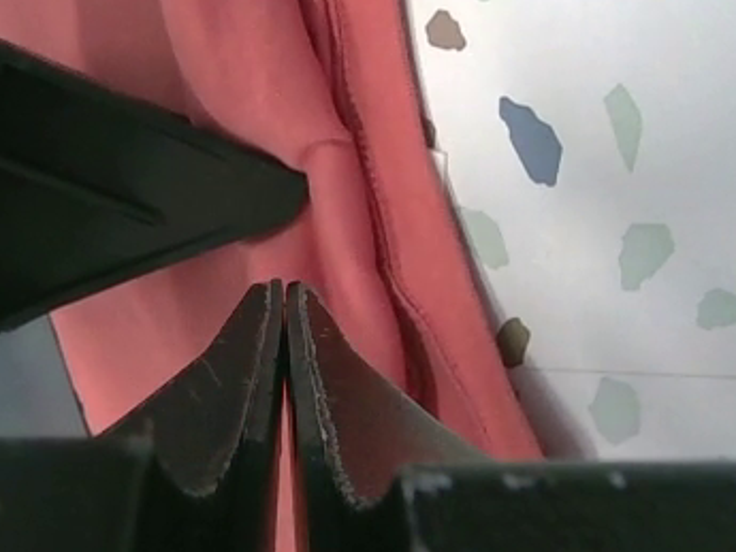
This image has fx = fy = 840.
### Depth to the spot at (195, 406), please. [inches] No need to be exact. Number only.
4

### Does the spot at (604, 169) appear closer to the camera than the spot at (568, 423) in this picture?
yep

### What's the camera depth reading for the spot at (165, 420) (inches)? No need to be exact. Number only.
3

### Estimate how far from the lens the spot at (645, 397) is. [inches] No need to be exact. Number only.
7

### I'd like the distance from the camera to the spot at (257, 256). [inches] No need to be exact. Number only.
9

